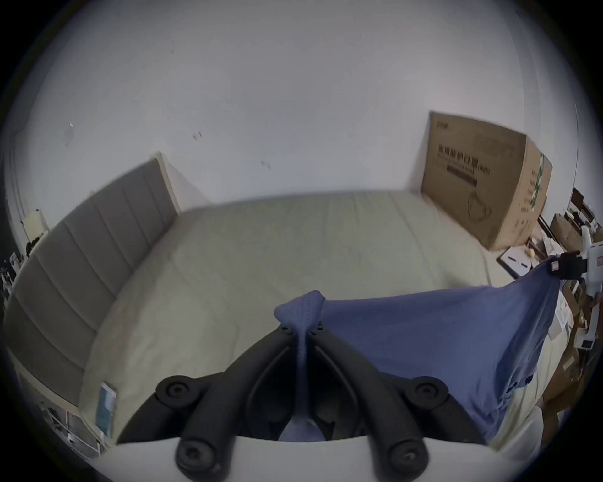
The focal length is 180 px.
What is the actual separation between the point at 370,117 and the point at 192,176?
3.220 ft

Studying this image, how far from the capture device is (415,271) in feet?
1.44

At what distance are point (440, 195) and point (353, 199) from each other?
51.2 centimetres

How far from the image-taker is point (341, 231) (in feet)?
2.03

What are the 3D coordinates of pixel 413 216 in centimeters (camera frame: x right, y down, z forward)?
(48.6, -11.1, 67.6)

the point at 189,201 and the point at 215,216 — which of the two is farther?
the point at 189,201

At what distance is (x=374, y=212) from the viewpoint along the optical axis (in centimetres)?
71.4

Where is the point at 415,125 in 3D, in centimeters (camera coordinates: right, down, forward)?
(61.7, -63.2, 70.9)

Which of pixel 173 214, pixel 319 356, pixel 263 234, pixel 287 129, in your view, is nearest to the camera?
pixel 319 356

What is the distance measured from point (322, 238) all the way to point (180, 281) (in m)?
0.48

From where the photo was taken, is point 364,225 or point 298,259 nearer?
point 298,259

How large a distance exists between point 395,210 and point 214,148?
3.022 ft

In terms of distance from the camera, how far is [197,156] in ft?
2.52

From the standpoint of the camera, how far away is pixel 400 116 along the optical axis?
686mm

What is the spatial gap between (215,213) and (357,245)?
0.68 meters

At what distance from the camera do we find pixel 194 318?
1.205 feet

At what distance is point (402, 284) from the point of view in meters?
0.41

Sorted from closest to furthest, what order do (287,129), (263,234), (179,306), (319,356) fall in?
(319,356), (179,306), (263,234), (287,129)

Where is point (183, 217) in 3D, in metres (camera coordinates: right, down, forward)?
(-0.652, -0.136, 0.842)

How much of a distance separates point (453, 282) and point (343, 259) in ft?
1.13

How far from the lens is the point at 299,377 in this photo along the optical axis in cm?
8.2

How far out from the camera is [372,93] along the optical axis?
0.62 m

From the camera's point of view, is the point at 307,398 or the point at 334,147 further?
the point at 334,147
